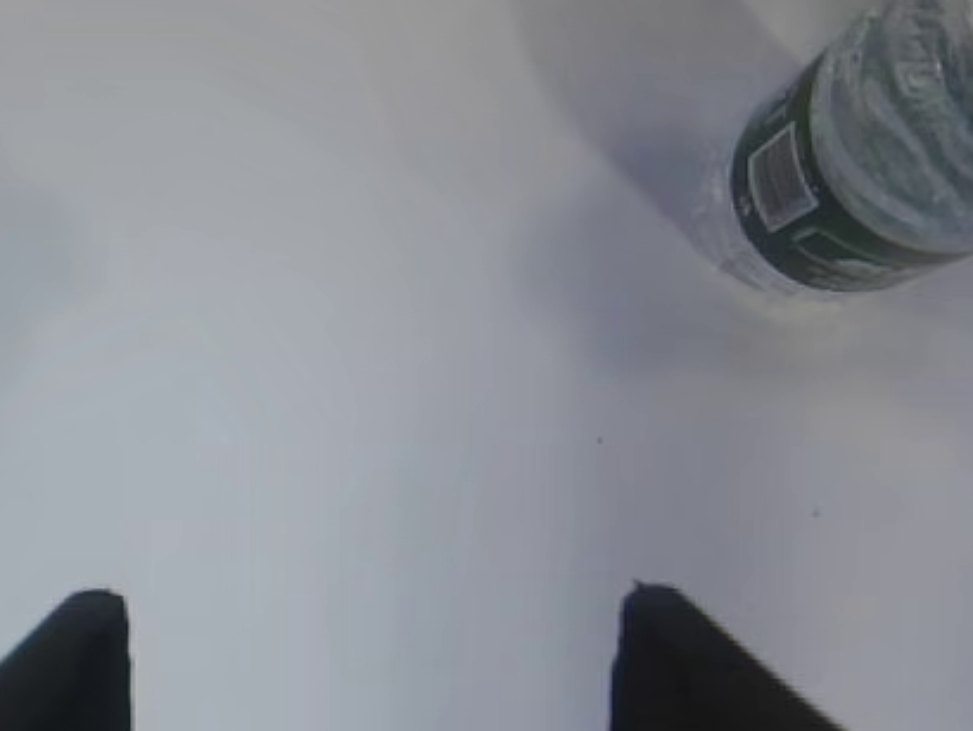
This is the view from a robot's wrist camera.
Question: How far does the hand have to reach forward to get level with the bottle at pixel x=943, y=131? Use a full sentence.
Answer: To be level with the bottle at pixel x=943, y=131, the gripper must still advance 13.0 cm.

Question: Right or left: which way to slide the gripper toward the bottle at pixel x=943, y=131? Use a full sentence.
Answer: Relative to my fingers, the bottle at pixel x=943, y=131 is on my right.

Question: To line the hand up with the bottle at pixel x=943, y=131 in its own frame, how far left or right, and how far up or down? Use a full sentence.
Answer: The alignment correction needed for the bottle at pixel x=943, y=131 in the end effector's frame is 11.2 cm to the right and 3.4 cm up.

